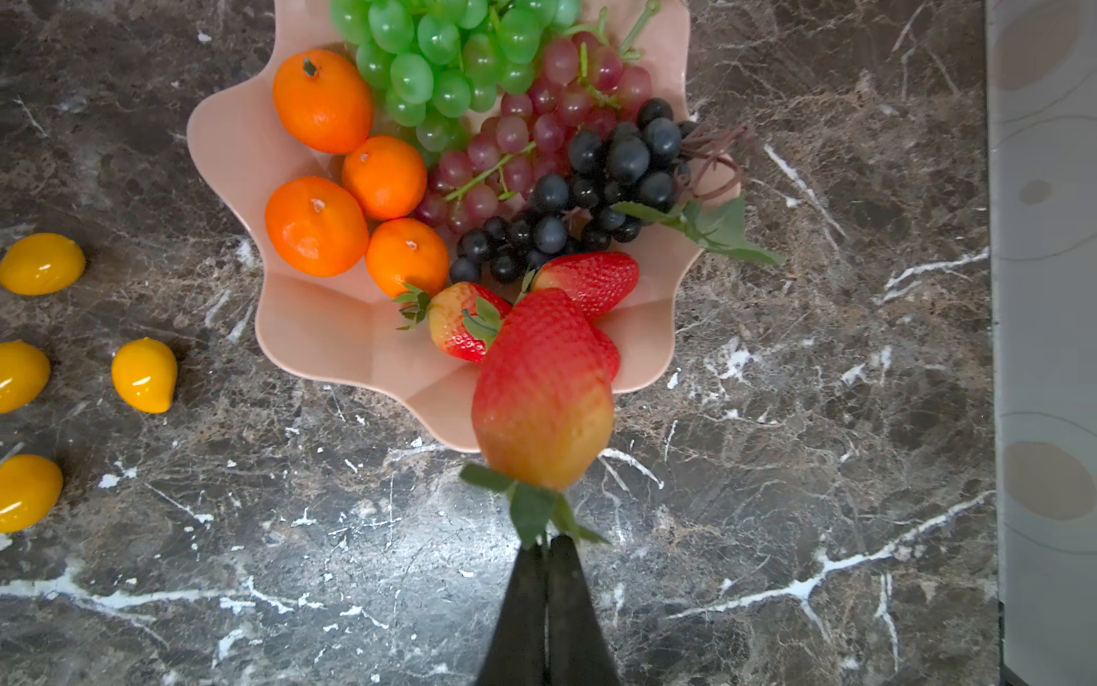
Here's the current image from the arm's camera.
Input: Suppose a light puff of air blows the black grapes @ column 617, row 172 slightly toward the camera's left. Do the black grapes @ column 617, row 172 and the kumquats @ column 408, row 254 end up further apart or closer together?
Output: Closer together.
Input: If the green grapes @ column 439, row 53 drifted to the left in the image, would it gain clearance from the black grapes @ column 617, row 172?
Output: Yes.
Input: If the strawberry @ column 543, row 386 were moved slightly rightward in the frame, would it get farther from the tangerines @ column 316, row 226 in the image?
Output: Yes.
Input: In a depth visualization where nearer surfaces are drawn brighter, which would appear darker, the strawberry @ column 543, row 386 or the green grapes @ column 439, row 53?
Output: The green grapes.
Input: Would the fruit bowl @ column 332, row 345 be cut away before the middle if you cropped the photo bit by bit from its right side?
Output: No.
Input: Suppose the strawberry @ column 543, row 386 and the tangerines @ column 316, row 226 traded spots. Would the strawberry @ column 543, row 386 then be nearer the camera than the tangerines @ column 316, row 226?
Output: No.
